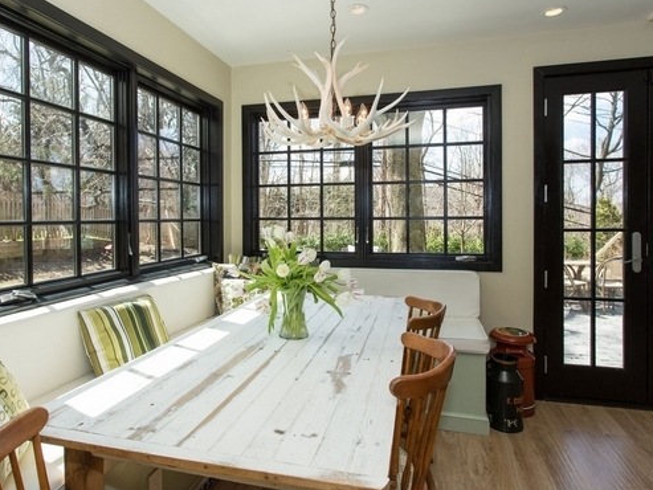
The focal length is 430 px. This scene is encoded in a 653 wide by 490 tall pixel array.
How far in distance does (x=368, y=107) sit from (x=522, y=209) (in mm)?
1489

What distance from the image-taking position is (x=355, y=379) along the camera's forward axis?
151 centimetres

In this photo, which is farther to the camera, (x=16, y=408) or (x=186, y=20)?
(x=186, y=20)

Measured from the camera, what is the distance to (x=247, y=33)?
10.5 ft

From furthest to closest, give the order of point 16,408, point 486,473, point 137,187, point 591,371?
1. point 591,371
2. point 137,187
3. point 486,473
4. point 16,408

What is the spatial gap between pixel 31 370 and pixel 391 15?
2969 mm

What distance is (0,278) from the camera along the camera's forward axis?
198cm

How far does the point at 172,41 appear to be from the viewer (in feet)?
9.99

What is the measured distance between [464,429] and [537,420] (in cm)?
59

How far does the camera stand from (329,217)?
149 inches

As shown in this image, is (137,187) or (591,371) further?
(591,371)

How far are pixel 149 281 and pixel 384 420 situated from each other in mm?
2126

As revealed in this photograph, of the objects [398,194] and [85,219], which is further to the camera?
[398,194]

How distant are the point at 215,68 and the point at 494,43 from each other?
2292 mm

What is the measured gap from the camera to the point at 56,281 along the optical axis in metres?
2.27

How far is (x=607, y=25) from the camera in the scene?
3.13 meters

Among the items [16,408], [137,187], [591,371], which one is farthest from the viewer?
[591,371]

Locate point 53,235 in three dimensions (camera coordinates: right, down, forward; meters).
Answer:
(-1.45, -0.05, 2.25)

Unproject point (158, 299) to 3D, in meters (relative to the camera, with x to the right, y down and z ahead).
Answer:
(-1.12, 0.36, 2.82)

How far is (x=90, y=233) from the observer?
2502 millimetres

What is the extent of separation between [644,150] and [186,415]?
3496mm

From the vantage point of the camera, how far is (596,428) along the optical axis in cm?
283

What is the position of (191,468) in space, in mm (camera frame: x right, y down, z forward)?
(-322, 531, 1013)
